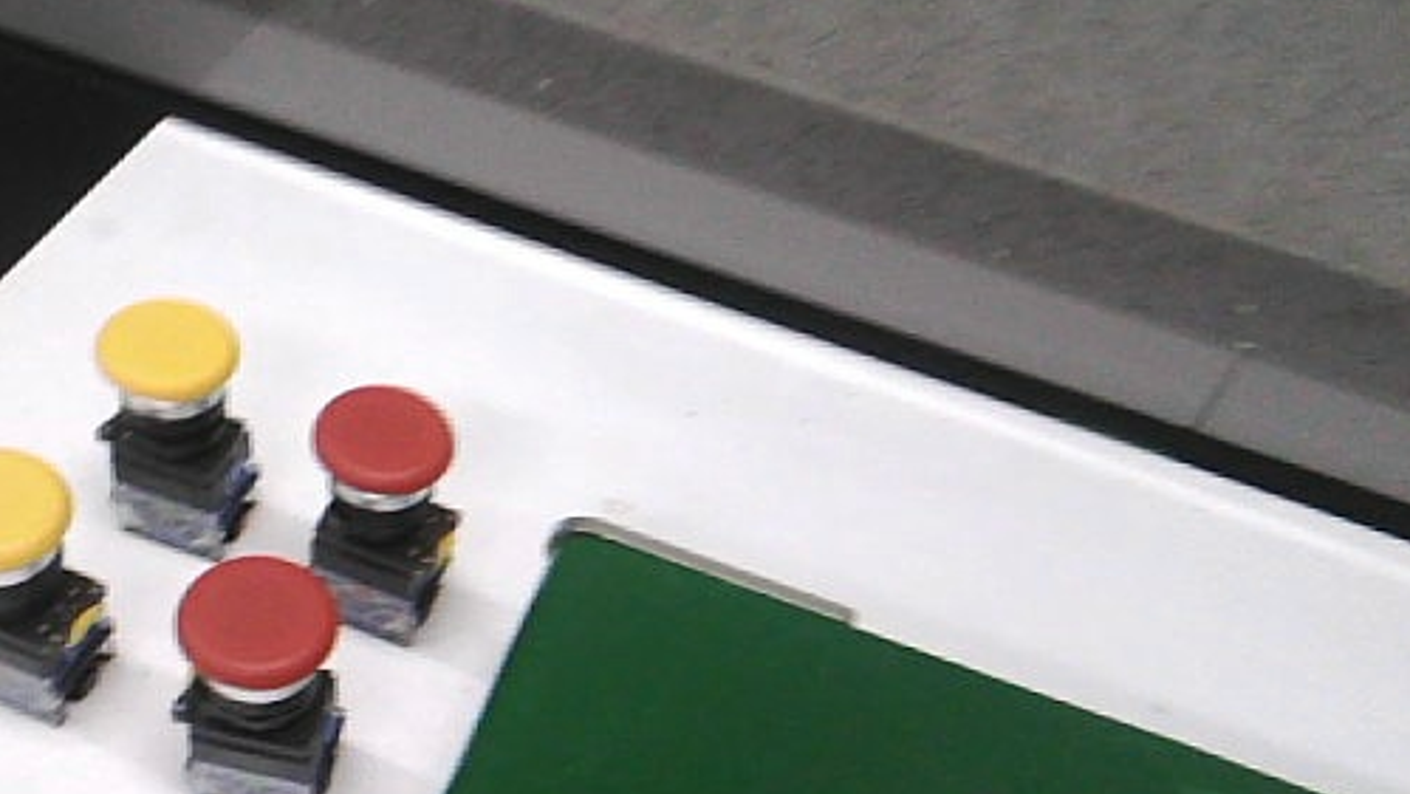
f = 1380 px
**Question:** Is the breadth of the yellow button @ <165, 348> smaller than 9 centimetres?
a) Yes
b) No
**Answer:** a) Yes

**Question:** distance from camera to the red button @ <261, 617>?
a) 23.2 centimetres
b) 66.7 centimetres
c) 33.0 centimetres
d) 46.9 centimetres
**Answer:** c) 33.0 centimetres

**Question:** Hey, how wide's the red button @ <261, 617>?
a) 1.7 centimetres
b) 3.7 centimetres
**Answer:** b) 3.7 centimetres

